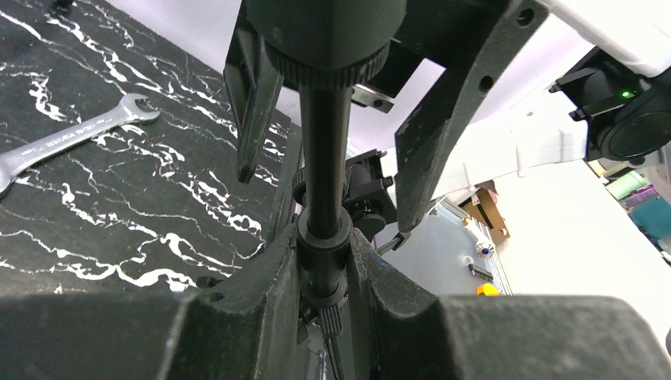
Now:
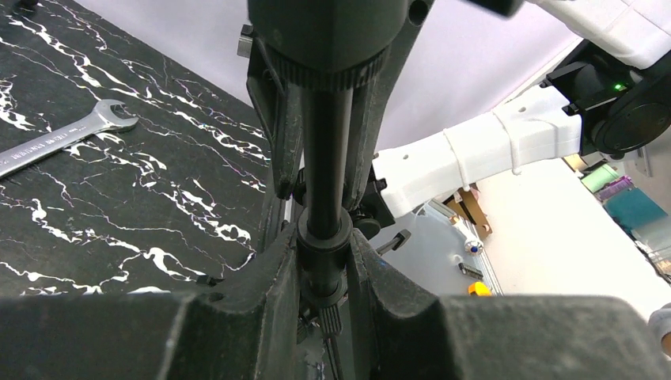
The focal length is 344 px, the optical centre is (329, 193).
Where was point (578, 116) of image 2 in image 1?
[584, 122]
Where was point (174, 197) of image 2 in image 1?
[190, 187]
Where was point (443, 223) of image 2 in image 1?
[455, 224]
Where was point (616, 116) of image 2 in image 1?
[621, 123]
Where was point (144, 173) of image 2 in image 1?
[163, 164]
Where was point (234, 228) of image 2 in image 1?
[246, 219]
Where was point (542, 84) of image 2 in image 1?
[551, 89]
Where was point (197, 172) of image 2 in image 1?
[213, 165]
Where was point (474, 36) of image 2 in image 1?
hidden
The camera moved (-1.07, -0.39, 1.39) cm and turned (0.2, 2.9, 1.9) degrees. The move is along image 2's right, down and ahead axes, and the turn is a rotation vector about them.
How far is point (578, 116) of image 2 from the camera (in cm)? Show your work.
Match in image 1: (584, 122)
Lens distortion: small
Corrected for the turn = (584, 122) rotated by (-0.2, -2.9, -1.9) degrees = (555, 118)
Shift in x = 555 - 578 = -23 px
Pixels from centre = 555 - 329 = 226 px
Depth = (focal length * move right - pixels from centre * move ahead) / shift = (344 * (-1.07) - 226 * 1.39) / (-23) = (-368.08 - 314.14) / (-23) = -682.22 / (-23) = 29.7 cm
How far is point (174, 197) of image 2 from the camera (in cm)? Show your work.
Match in image 1: (190, 187)
Lens distortion: small
Corrected for the turn = (190, 187) rotated by (-0.2, -2.9, -1.9) degrees = (169, 193)
Shift in x = 169 - 174 = -5 px, too small to triangulate
Estimated depth ~ 37.8 cm
